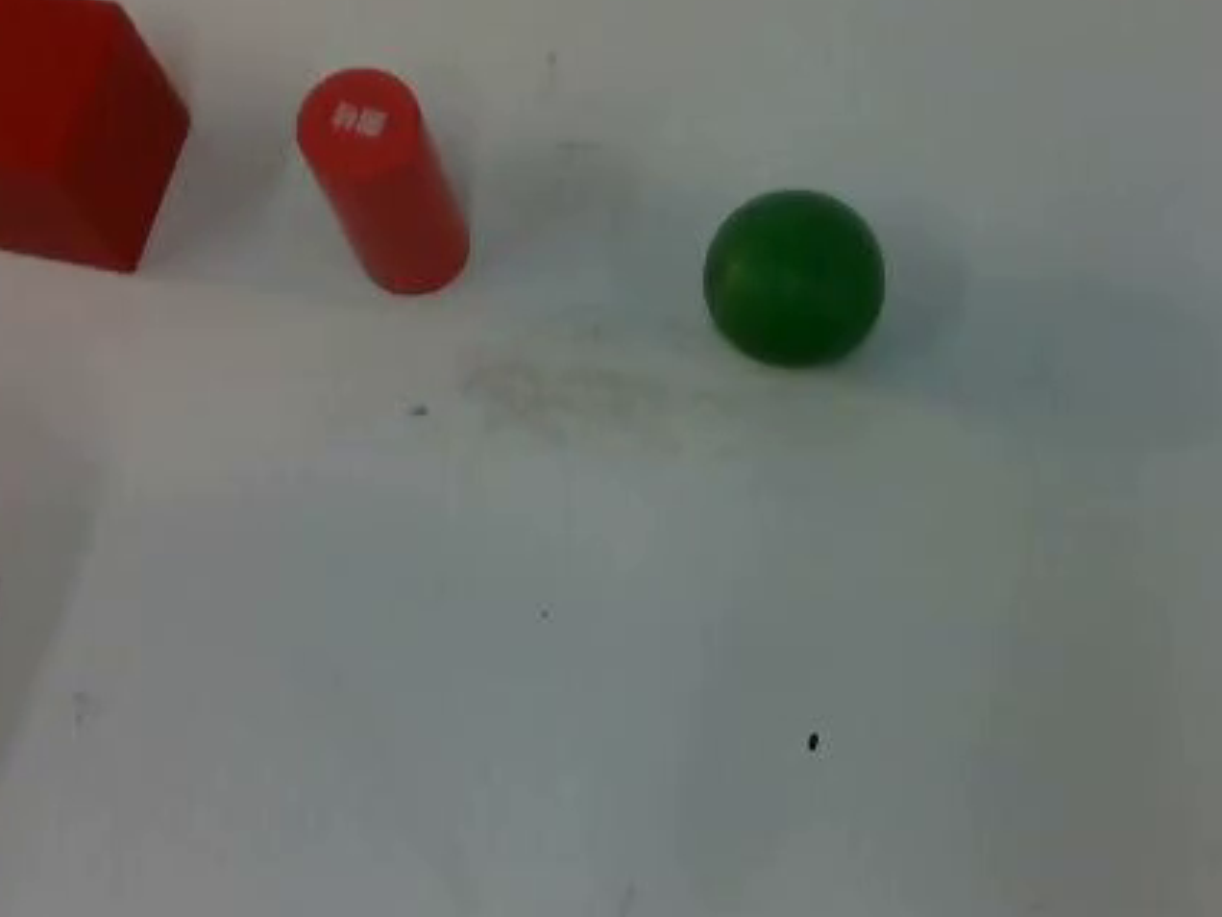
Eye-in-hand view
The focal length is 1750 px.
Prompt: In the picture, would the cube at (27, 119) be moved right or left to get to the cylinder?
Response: right

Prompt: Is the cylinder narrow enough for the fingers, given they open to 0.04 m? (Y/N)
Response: Y

